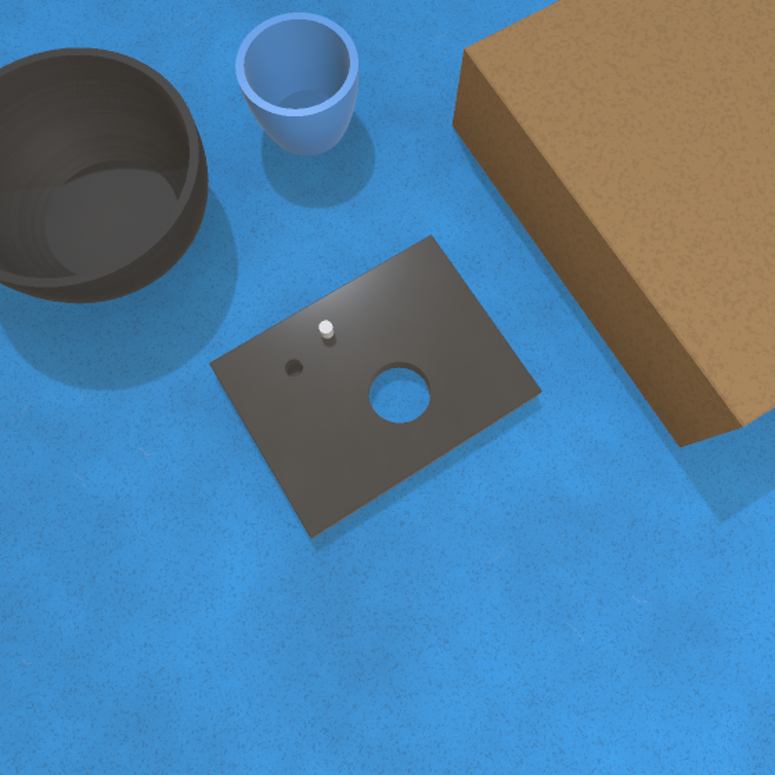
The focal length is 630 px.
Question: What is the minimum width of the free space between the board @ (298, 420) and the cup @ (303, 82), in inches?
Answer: 3

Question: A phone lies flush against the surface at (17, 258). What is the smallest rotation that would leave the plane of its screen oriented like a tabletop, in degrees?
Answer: 57

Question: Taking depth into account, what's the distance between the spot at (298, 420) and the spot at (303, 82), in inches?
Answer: 7

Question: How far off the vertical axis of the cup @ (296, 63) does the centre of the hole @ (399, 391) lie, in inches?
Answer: 6

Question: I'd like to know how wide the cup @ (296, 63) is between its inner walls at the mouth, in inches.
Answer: 2

